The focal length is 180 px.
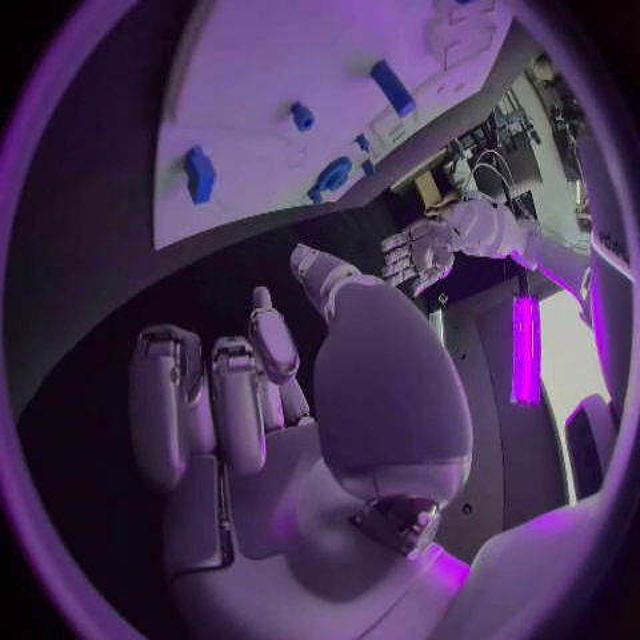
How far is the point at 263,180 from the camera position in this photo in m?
0.166

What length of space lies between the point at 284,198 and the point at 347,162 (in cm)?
10.2

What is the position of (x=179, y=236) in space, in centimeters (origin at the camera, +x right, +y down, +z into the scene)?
(-13.4, -6.6, 14.2)

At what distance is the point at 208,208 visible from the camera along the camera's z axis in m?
0.143

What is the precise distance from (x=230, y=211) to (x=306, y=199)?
0.161m

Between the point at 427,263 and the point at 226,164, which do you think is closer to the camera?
the point at 226,164

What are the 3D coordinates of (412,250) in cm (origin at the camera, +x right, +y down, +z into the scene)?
(20.4, -11.7, 33.4)

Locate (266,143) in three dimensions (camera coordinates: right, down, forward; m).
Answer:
(-0.039, -0.114, 0.116)

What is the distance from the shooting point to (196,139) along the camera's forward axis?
7.3 centimetres

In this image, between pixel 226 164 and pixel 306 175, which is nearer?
pixel 226 164

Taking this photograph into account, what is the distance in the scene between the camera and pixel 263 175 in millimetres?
157

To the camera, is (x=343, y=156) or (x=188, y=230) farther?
(x=343, y=156)

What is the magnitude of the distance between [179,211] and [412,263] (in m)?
0.393

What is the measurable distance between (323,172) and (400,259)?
20.9 centimetres

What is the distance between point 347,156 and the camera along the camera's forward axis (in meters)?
0.228

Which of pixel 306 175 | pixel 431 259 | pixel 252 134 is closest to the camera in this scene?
pixel 252 134

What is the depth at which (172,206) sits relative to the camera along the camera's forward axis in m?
0.106

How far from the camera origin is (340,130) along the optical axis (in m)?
0.154

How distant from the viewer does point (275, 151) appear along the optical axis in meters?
0.133

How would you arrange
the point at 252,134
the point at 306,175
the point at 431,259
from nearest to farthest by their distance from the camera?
the point at 252,134 → the point at 306,175 → the point at 431,259

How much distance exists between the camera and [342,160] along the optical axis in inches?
8.71

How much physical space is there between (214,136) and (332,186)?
8.43 inches
